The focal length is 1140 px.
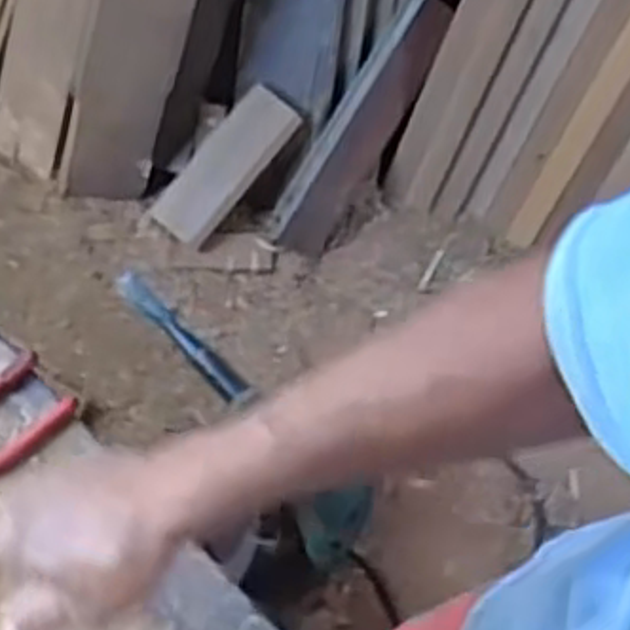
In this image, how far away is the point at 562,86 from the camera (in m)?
1.43

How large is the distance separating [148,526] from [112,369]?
2.992 ft

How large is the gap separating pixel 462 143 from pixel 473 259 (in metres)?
0.15

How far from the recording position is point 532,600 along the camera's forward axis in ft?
2.01

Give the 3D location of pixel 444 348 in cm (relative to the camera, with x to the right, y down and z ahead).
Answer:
(5.5, 1.5, 50.6)

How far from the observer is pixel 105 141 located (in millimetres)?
1447

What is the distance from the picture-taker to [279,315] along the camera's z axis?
1492 mm

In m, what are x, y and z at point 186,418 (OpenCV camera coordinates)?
(-0.161, 0.129, 1.411)

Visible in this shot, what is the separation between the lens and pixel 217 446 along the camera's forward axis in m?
0.53

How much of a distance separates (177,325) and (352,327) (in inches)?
8.82

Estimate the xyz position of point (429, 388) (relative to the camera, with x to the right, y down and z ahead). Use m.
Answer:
(0.049, 0.032, 0.502)

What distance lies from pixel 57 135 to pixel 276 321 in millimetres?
370

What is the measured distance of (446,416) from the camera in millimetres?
502

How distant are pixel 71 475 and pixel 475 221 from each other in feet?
3.45

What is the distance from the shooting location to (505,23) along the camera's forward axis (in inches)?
57.33

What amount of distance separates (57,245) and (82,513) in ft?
3.10

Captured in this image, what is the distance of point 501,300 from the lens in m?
0.50

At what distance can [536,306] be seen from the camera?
0.49 meters
